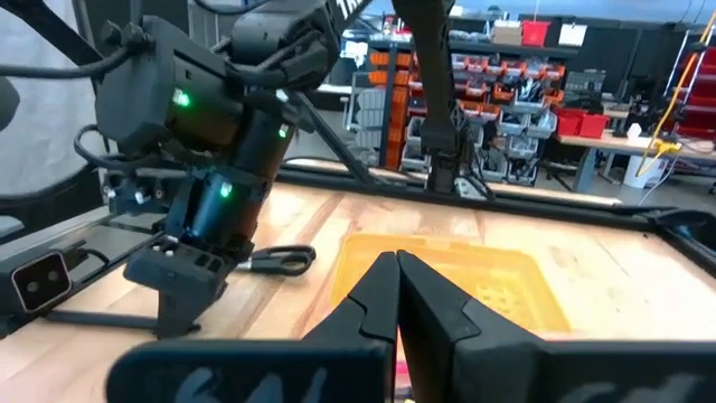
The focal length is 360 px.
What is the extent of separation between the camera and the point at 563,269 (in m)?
0.472

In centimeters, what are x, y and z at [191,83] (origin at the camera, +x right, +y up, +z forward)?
(-10.6, 7.6, 22.8)

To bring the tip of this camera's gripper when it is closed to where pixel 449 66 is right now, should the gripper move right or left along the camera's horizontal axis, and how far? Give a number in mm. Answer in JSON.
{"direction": "right", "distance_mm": 119}

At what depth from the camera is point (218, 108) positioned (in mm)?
242

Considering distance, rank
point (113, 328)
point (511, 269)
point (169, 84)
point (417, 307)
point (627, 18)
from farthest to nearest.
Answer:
1. point (627, 18)
2. point (511, 269)
3. point (113, 328)
4. point (169, 84)
5. point (417, 307)

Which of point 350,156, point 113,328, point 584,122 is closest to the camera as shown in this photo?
point 113,328

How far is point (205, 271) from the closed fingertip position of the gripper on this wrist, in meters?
0.185

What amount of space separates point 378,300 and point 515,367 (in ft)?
0.117

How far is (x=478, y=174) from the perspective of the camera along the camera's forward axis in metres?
0.691

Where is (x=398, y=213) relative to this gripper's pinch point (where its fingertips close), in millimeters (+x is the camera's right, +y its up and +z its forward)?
(55, 2, 499)

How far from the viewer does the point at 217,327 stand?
0.325 meters

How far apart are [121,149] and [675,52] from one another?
4.687 meters

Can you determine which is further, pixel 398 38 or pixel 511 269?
pixel 398 38

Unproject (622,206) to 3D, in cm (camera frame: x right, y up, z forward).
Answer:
(47.3, -0.6, 64.8)

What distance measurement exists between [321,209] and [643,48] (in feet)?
14.114

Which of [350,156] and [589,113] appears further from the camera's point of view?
[589,113]

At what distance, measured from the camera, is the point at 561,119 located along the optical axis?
205.1 cm

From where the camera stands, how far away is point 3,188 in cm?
175.1

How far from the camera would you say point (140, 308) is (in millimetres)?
339

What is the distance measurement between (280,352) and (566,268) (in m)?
0.527

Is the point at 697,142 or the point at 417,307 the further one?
the point at 697,142

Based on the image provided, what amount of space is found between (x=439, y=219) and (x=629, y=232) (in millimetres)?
322

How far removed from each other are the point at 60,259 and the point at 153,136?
0.214 m

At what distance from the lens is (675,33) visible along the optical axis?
3398 mm

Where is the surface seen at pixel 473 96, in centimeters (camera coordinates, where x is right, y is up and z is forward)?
(66.5, 62.0, 211.2)

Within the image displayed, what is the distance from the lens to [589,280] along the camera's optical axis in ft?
1.473

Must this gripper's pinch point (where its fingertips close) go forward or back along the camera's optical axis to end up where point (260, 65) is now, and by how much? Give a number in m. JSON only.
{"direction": "forward", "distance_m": 0.144}
